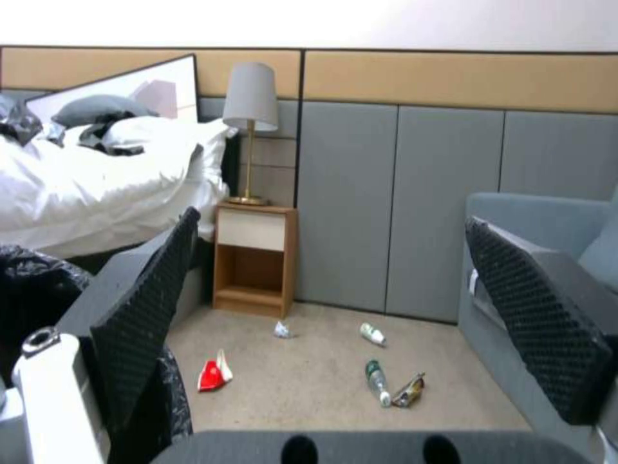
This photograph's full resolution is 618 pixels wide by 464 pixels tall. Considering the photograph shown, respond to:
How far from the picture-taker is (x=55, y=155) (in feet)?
2.603

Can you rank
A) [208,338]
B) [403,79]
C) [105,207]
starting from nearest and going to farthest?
[105,207] → [208,338] → [403,79]

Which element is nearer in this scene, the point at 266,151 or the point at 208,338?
the point at 208,338

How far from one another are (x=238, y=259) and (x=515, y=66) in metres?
1.684

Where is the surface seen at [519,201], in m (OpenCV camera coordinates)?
(0.972, -0.117, 1.443)

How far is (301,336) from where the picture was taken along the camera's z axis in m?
1.425

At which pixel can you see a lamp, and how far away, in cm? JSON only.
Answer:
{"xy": [251, 96], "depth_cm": 159.9}

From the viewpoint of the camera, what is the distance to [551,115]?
1590mm

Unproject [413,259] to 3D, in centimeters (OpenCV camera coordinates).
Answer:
(57.7, 10.3, 174.8)

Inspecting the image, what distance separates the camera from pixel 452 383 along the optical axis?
1149 millimetres

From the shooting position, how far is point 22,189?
0.688m

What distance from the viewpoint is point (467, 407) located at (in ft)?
3.328

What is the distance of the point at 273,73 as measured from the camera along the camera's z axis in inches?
66.20

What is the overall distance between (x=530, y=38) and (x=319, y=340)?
157.4 centimetres

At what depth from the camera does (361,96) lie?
1.742m

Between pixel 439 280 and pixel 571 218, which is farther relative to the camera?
pixel 439 280

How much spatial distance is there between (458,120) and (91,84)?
218.2 centimetres

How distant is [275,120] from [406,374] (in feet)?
3.727
